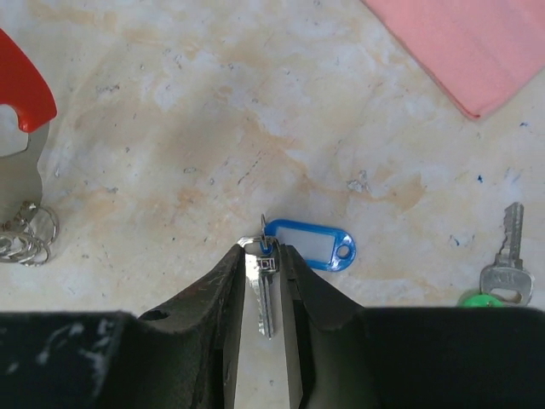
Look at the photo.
distance from camera to the spot at pixel (x=454, y=273):
16.9 cm
distance the spot at pixel (x=117, y=308) to the spot at pixel (x=282, y=236):
9.5 cm
camera-to-spot at pixel (x=493, y=138) distance:
16.8 cm
viewer distance to the spot at pixel (x=410, y=259):
17.0 cm
depth reading for the spot at pixel (x=117, y=308):
17.4 cm
the spot at pixel (x=282, y=236) distance from viewpoint:
17.1 cm
the spot at pixel (x=377, y=88) depth estimate:
17.0 cm
